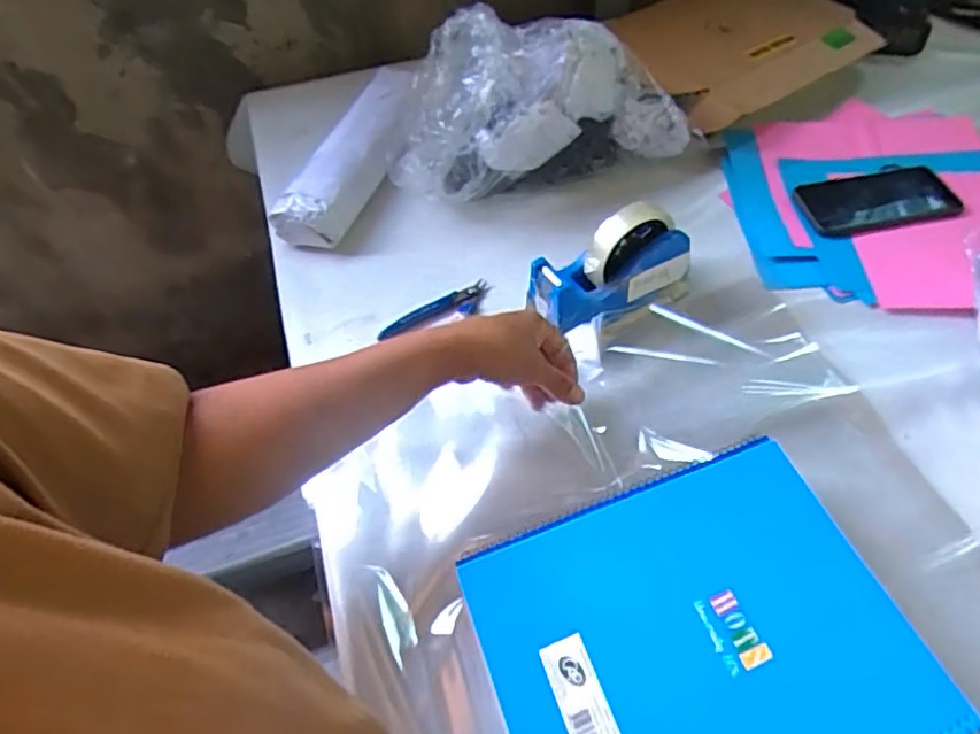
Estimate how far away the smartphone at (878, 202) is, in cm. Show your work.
Opposite edges: (803, 216), (950, 189)
Physical span across the view ≈ 16.9 cm
Span in the image = √((950 − 803)² + (216 − 189)²) = 149 px
Focal length ≈ 660 px
Distance from the camera = focal length × physical span ÷ span in the image = 660 × 16.9 ÷ 149 = 74.9 cm
